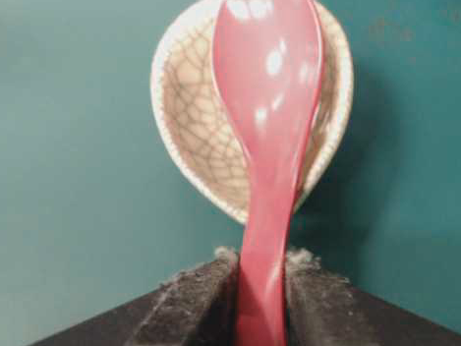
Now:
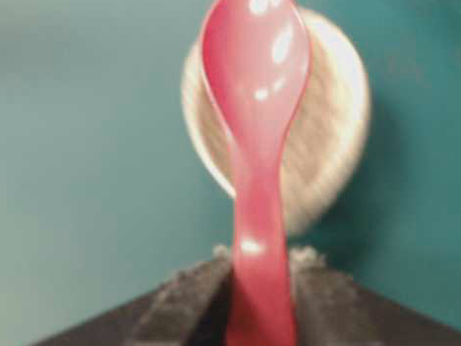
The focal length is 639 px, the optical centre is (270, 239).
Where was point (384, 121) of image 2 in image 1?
[375, 93]
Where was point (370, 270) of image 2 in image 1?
[366, 263]
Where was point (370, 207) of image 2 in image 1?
[363, 192]
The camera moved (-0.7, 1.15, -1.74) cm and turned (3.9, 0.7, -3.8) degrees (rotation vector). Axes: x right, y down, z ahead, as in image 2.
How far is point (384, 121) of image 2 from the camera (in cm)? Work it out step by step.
Match in image 1: (375, 93)
Lens distortion: small
With the camera's turn undone = (375, 93) rotated by (-3.9, -0.7, 3.8) degrees = (374, 145)
Disparity in y = 145 - 121 = 24 px
Pixels from centre = 145 - 239 = -94 px
Depth = (focal length * move down - pixels from centre * move ahead) / disparity = (639 * 1.15 - (-94) * (-1.74)) / 24 = (734.85 - 163.56) / 24 = 571.29 / 24 = 23.8 cm
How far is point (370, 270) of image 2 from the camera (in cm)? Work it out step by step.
Match in image 1: (366, 263)
Lens distortion: small
With the camera's turn undone = (366, 263) rotated by (-3.9, -0.7, 3.8) degrees = (355, 313)
Disparity in y = 313 - 270 = 43 px
Pixels from centre = 313 - 239 = 74 px
Depth = (focal length * move down - pixels from centre * move ahead) / disparity = (639 * 1.15 - 74 * (-1.74)) / 43 = (734.85 - (-128.76)) / 43 = 863.61 / 43 = 20.1 cm
